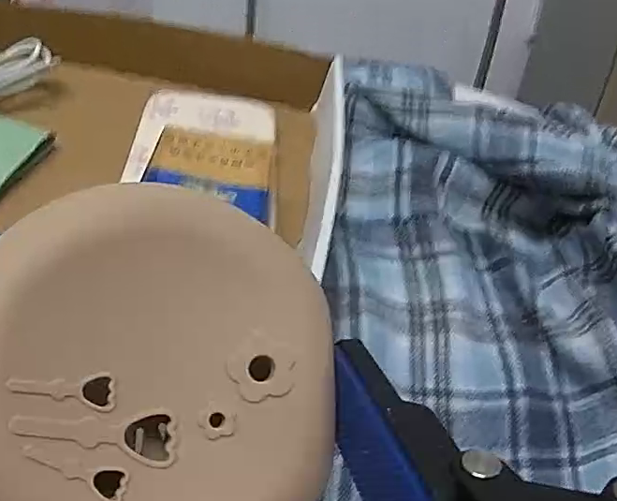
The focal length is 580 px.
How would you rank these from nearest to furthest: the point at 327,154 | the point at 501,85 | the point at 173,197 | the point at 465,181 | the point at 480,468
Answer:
the point at 480,468 → the point at 173,197 → the point at 327,154 → the point at 465,181 → the point at 501,85

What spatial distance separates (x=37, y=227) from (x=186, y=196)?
2.9cm

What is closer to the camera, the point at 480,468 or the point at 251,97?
the point at 480,468

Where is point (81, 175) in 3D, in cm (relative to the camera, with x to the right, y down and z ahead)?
(-10.8, -3.6, 26.0)

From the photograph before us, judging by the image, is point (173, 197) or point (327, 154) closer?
point (173, 197)

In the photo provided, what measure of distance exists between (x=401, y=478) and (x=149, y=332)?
0.167ft

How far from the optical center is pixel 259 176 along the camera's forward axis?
0.784ft

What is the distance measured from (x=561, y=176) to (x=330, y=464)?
21.8 cm

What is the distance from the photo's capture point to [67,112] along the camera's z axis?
29.3 cm

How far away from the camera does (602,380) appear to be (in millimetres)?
220

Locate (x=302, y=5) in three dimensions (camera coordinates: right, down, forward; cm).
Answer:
(0.9, -57.1, 127.9)

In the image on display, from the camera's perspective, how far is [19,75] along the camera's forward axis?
27.6cm

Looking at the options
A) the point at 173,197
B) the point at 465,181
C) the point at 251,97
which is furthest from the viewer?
the point at 251,97

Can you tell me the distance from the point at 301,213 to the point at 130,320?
0.590 ft

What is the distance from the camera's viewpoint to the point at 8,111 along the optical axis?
0.282m

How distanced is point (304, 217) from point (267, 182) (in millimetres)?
39

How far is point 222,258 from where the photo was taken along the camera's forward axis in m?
0.108

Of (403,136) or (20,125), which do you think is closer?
(20,125)

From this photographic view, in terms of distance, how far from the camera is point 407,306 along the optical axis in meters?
0.250

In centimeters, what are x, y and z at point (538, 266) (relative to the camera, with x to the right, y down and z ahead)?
(12.1, 1.0, 28.2)

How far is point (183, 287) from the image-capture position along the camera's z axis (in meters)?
0.104

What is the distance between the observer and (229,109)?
307 mm
